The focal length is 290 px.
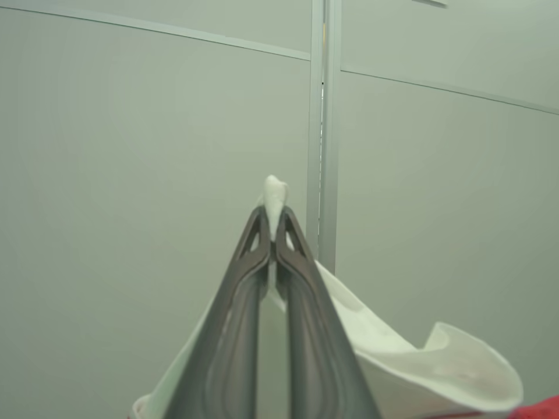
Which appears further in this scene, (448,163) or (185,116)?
(448,163)

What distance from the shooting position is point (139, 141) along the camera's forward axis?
39.3 cm

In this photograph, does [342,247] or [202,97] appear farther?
[342,247]

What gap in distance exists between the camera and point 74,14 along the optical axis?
34.0cm

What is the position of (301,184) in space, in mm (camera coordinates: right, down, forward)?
(40, -45, 512)

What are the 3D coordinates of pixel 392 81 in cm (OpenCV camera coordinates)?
(22.3, -25.2, 56.6)

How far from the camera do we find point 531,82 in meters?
0.70

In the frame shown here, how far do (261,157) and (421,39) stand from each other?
0.44 meters

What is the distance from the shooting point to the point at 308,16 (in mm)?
488

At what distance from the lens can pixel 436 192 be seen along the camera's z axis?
61.6 cm

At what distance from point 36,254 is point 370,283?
547 mm

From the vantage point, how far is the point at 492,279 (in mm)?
674

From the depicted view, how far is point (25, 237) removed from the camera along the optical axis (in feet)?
1.13

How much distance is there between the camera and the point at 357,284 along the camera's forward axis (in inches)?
22.03

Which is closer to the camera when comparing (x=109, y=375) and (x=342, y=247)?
(x=109, y=375)

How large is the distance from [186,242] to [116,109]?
0.22 meters

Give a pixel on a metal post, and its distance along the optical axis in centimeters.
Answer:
(329,114), 51.7 centimeters

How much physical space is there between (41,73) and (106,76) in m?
0.08

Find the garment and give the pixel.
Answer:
[414, 367]
